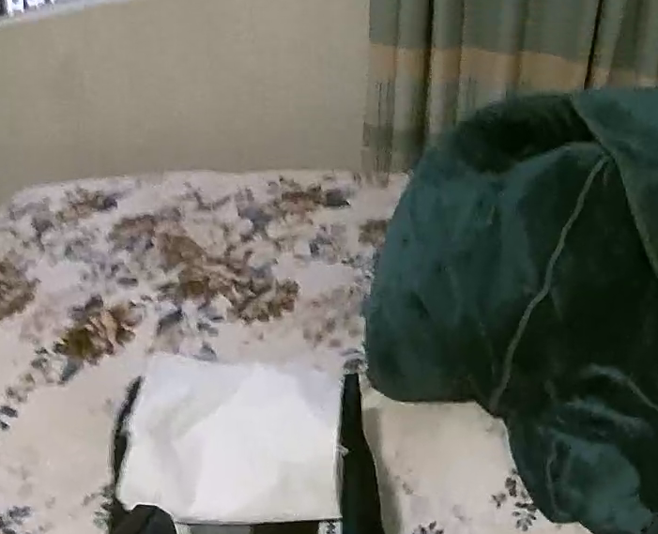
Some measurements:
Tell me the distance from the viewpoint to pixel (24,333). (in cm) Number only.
103.6
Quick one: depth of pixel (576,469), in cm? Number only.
69.9
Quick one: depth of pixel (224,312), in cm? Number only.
105.9
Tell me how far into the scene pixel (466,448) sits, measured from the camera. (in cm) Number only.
79.3
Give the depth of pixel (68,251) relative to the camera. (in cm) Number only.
127.9
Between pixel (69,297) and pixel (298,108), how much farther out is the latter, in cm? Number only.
58.2
